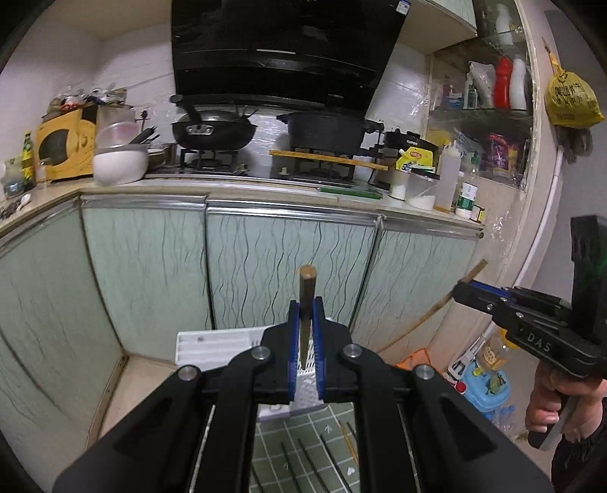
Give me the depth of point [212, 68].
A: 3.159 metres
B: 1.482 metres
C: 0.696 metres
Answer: C
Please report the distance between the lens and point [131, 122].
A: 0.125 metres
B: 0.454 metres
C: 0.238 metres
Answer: B
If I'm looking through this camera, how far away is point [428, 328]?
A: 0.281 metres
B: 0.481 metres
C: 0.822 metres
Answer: C
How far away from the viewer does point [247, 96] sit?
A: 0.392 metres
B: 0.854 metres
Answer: B
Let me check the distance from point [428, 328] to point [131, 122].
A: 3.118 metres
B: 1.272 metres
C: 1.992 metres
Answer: B
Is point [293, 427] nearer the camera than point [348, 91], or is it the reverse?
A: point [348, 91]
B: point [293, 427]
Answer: B
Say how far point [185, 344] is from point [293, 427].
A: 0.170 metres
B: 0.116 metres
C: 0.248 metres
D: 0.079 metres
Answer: C
